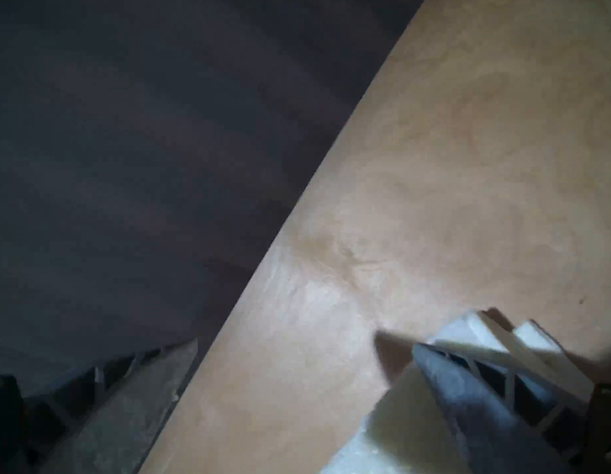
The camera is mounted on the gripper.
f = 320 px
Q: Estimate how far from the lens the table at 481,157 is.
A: about 168mm
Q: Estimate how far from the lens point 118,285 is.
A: about 786mm
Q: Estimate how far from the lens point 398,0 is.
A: about 756mm
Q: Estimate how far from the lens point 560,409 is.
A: about 56mm
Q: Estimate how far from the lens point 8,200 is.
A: about 612mm
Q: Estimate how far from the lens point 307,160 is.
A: about 853mm
